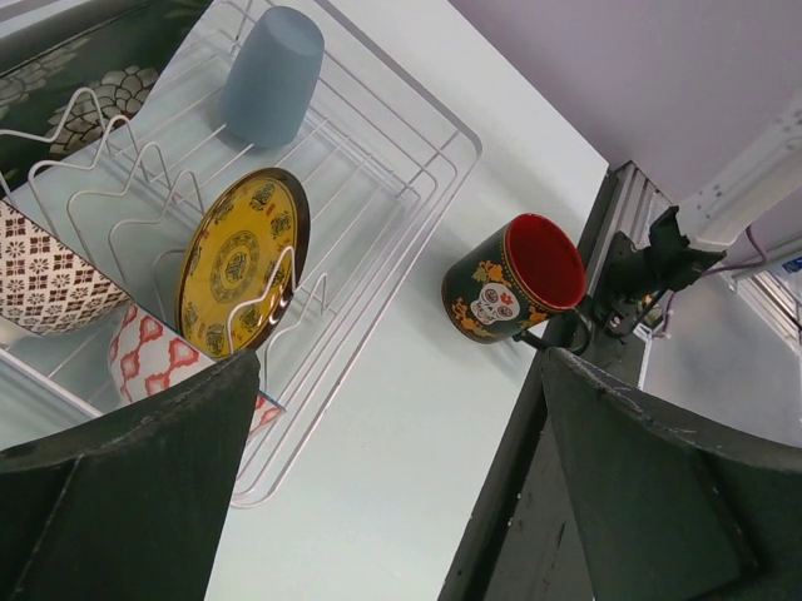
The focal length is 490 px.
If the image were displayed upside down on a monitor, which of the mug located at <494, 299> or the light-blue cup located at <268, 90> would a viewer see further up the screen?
the mug
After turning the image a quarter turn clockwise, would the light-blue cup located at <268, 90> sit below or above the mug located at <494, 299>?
above
